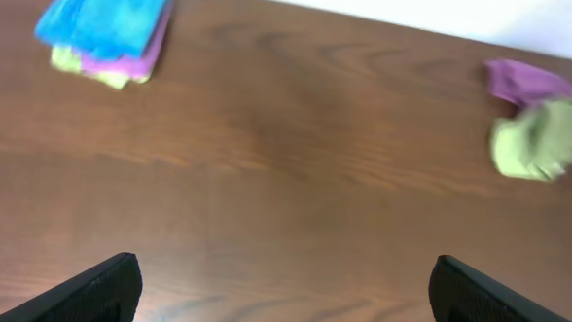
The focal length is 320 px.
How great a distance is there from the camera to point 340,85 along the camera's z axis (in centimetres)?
58.3

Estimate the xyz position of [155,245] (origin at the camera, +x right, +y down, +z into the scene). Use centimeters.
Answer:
(-18.2, 11.8, 43.7)

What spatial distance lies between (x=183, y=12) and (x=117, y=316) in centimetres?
57.7

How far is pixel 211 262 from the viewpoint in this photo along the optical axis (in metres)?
0.448

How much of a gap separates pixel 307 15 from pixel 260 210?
1.284ft

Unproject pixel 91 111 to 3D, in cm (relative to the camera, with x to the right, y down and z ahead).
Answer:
(-29.3, -7.5, 47.0)

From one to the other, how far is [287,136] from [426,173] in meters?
0.262

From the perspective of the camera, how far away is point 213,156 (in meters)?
0.492

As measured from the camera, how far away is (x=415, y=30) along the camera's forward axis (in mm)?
665

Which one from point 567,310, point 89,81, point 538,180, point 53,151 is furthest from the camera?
point 538,180

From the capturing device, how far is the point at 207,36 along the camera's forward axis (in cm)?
55.0

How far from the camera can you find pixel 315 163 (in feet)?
1.726

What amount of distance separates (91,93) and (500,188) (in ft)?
2.394

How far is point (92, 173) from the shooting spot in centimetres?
44.5

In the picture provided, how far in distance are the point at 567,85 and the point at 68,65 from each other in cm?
93.1

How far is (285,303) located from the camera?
1.491 ft

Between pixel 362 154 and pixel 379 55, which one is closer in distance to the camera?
pixel 362 154

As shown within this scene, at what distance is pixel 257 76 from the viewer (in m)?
0.549

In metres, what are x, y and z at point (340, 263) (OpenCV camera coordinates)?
(0.085, 0.158, 0.489)

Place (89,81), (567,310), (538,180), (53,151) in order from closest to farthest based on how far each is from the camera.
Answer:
1. (53,151)
2. (89,81)
3. (567,310)
4. (538,180)

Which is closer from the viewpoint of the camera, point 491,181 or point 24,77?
point 24,77

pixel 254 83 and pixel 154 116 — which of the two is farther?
pixel 254 83

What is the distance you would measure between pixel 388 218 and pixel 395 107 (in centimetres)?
21.1
